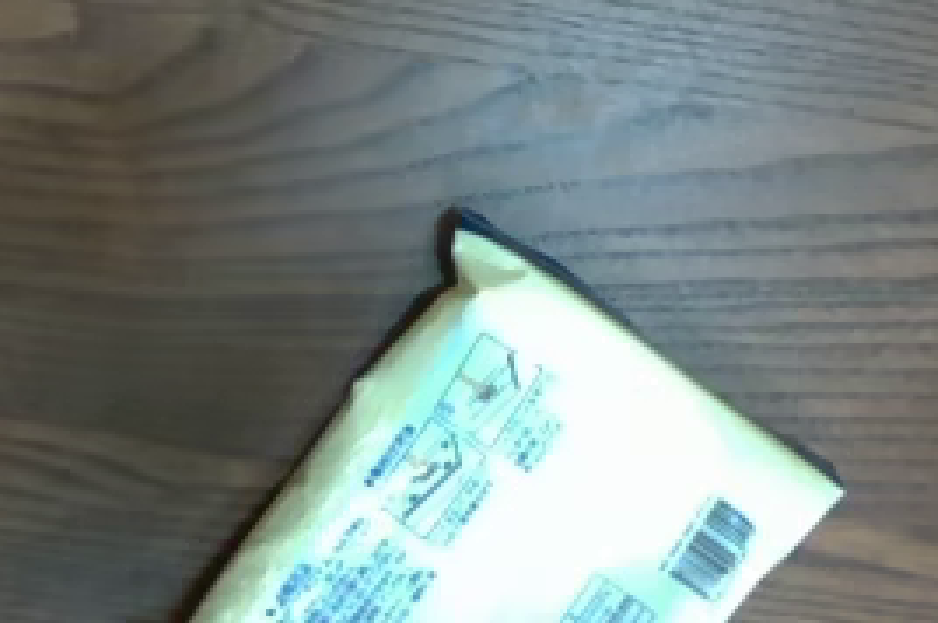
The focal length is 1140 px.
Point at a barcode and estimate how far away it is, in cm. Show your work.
Position in the image: (712, 554)
Edge pixels: (690, 589), (738, 511)
Size in pixels = sqrt((738 - 690)^2 + (589 - 511)^2) = 92 px
Physical size: about 2.5 cm
Distance from the camera = focal length * physical size / size in pixels = 1140 * 2.5 / 92 = 31.0 cm
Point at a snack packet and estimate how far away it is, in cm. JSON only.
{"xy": [533, 519], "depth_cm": 31.8}
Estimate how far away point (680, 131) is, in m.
0.34
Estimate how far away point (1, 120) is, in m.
0.33
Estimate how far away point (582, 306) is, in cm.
31.9
